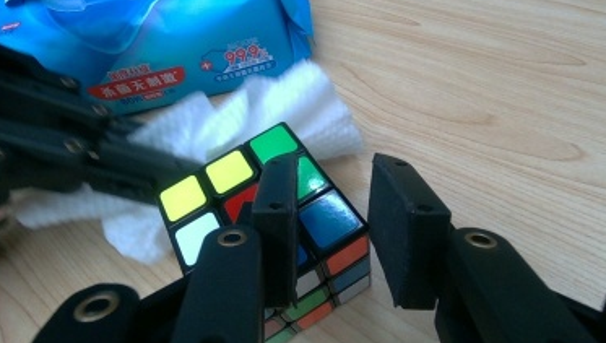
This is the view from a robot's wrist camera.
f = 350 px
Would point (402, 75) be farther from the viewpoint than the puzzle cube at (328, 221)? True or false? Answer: true
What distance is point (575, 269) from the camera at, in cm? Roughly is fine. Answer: It's roughly 14 centimetres from the lens.
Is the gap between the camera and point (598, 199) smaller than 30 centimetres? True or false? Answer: true
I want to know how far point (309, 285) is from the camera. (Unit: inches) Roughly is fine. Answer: 4 inches, roughly.
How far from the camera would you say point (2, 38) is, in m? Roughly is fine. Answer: The camera is 0.20 metres from point (2, 38).
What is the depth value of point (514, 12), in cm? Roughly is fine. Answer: The depth is 23 centimetres.
